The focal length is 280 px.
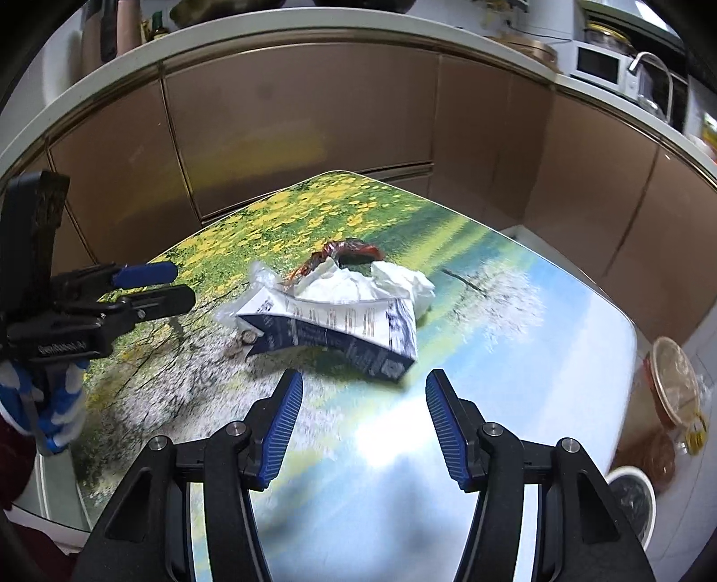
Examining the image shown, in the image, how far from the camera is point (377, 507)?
0.480ft

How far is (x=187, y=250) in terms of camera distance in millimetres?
348

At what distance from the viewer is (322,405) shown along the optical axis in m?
0.199

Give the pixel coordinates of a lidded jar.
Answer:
(675, 385)

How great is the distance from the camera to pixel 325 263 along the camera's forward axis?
26.0cm

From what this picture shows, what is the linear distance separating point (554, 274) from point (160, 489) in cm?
39.5

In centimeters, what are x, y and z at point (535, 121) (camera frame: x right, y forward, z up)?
(61.8, 68.6, 66.4)

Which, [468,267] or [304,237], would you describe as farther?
[304,237]

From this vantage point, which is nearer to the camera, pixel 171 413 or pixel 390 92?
pixel 171 413

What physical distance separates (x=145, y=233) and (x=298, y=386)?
532 mm

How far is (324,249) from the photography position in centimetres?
28.6

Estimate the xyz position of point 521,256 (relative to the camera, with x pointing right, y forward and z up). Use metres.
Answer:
(0.205, 0.315, 0.063)

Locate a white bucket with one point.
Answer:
(637,497)

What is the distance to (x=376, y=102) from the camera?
18.40 inches

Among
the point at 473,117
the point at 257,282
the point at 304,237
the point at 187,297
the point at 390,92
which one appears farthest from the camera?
the point at 473,117

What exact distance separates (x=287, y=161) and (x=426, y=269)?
1.232 feet

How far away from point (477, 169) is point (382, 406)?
811 millimetres

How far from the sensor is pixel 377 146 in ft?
1.797

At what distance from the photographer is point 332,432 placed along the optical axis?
184 millimetres
